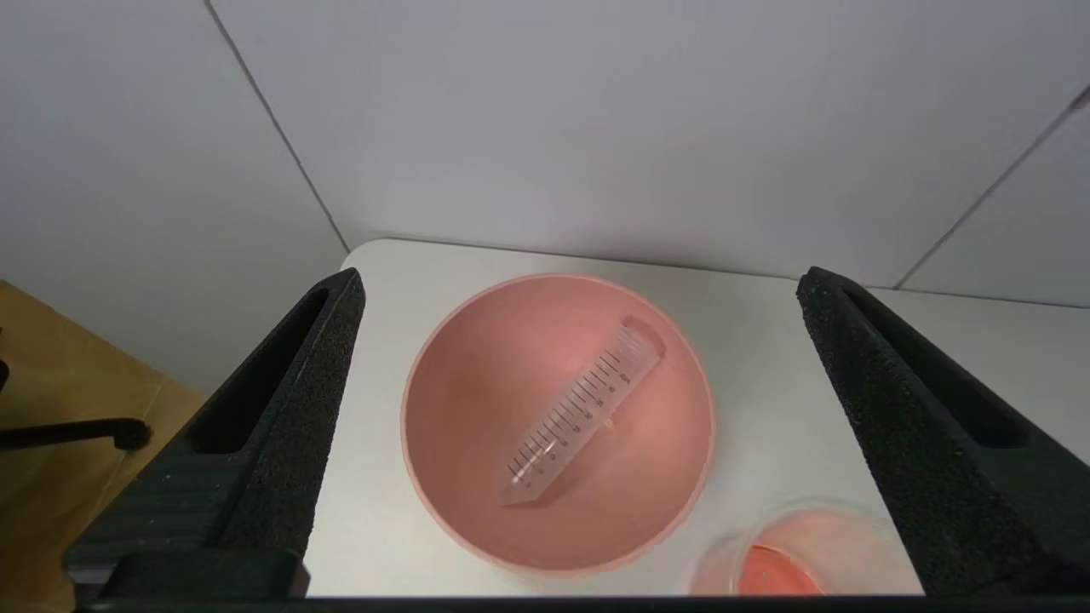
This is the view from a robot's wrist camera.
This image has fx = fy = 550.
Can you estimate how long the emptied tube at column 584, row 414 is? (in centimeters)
It's 12.1 centimeters long.
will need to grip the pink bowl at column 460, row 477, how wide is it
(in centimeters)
Just about 14.8 centimeters.
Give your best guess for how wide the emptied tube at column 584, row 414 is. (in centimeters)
I'd say 2.6 centimeters.
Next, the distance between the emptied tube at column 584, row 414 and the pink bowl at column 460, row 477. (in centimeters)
Close to 7.3 centimeters.
